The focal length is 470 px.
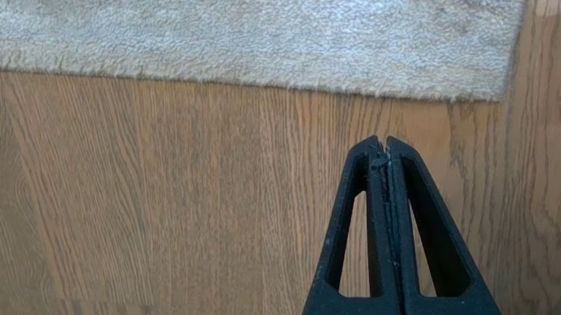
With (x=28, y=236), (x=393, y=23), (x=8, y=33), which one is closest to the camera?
(x=393, y=23)

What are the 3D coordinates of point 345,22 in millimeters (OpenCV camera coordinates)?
(58, -118, 410)

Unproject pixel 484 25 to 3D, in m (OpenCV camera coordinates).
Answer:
(0.178, -0.115, 0.388)

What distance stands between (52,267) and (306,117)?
374 mm

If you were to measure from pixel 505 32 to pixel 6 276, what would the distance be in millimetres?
636

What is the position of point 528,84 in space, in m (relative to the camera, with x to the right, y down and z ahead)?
(0.236, -0.070, 0.417)

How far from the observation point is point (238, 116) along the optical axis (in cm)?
47.8

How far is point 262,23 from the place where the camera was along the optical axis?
1.404 ft

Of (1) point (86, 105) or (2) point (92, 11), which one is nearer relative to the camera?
(2) point (92, 11)

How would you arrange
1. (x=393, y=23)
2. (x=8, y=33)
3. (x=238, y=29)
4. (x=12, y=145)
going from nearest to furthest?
(x=393, y=23), (x=238, y=29), (x=8, y=33), (x=12, y=145)

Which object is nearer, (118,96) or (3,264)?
(118,96)

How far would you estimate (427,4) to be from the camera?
0.390 metres

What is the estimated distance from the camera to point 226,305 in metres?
0.574

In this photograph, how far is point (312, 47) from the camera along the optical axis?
1.390 feet

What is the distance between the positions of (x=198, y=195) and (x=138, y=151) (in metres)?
0.077

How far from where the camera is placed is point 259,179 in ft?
1.642

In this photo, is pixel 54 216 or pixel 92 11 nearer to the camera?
pixel 92 11

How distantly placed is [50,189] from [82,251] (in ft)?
0.276

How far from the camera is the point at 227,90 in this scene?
0.468m

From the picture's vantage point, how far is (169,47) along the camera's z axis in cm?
45.2

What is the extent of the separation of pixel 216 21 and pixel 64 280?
385 millimetres

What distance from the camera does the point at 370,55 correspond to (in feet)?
1.348

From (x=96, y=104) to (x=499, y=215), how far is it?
1.433 ft
